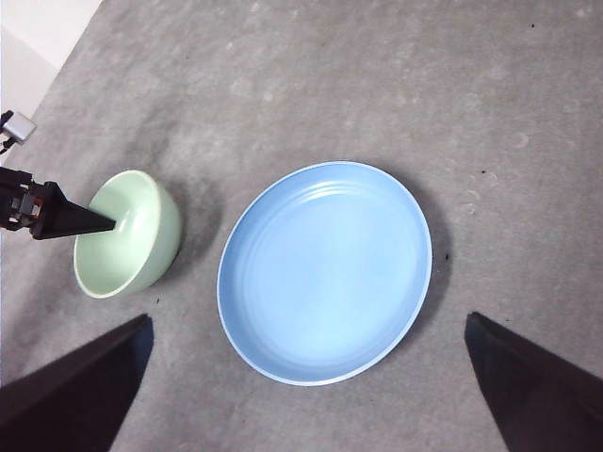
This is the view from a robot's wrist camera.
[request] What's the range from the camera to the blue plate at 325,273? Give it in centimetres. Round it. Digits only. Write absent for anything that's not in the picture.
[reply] 38
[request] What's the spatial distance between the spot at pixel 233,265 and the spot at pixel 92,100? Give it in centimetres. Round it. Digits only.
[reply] 47
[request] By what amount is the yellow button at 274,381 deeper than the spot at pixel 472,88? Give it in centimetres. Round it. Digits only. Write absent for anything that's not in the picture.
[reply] absent
